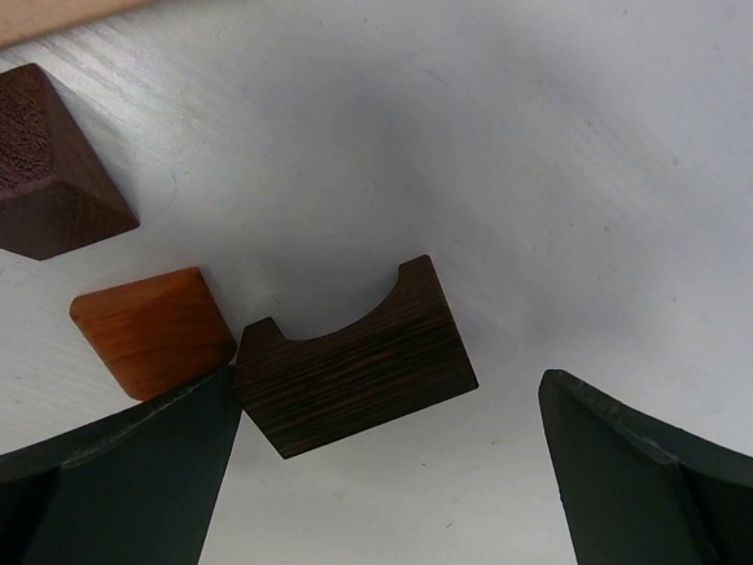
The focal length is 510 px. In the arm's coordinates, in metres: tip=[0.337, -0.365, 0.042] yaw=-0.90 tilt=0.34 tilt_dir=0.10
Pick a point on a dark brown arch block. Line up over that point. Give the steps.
Dark brown arch block: pixel (357, 355)
Where the gripper would land: (391, 376)
Offset right in the image ~ -0.010 m
Offset up in the image ~ 0.017 m
Image right, in the arm's axes = (cos(yaw), sin(yaw)) = (cos(-0.90), sin(-0.90)) = (0.622, -0.783)
Image up, in the arm's axes = (-sin(yaw), cos(yaw)) = (0.783, 0.622)
Move = offset right * image right + offset up * image up = -0.010 * (0.622, -0.783) + 0.017 * (0.783, 0.622) = (0.007, 0.018) m
Goal = tip + move = (0.337, -0.365) + (0.007, 0.018) = (0.344, -0.347) m
Distance to move = sqrt(0.007**2 + 0.018**2) = 0.019 m
Already lined up (within 0.02 m)? 0.019 < 0.02, so yes
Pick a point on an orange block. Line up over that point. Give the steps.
Orange block: pixel (149, 331)
Where the gripper would land: (391, 376)
Offset right in the image ~ -0.064 m
Offset up in the image ~ 0.019 m
Image right, in the arm's axes = (cos(yaw), sin(yaw)) = (cos(-0.90), sin(-0.90)) = (0.622, -0.783)
Image up, in the arm's axes = (-sin(yaw), cos(yaw)) = (0.783, 0.622)
Move = offset right * image right + offset up * image up = -0.064 * (0.622, -0.783) + 0.019 * (0.783, 0.622) = (-0.025, 0.062) m
Goal = tip + move = (0.337, -0.365) + (-0.025, 0.062) = (0.312, -0.303) m
Distance to move = sqrt((-0.025)**2 + 0.062**2) = 0.067 m
Already lined up (within 0.02 m)? 0.067 >= 0.02, so no
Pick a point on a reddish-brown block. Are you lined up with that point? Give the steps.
Reddish-brown block: pixel (52, 162)
Where the gripper would land: (391, 376)
Offset right in the image ~ -0.070 m
Offset up in the image ~ 0.066 m
Image right, in the arm's axes = (cos(yaw), sin(yaw)) = (cos(-0.90), sin(-0.90)) = (0.622, -0.783)
Image up, in the arm's axes = (-sin(yaw), cos(yaw)) = (0.783, 0.622)
Move = offset right * image right + offset up * image up = -0.070 * (0.622, -0.783) + 0.066 * (0.783, 0.622) = (0.008, 0.096) m
Goal = tip + move = (0.337, -0.365) + (0.008, 0.096) = (0.345, -0.269) m
Distance to move = sqrt(0.008**2 + 0.096**2) = 0.096 m
Lined up (within 0.02 m)? 0.096 >= 0.02, so no
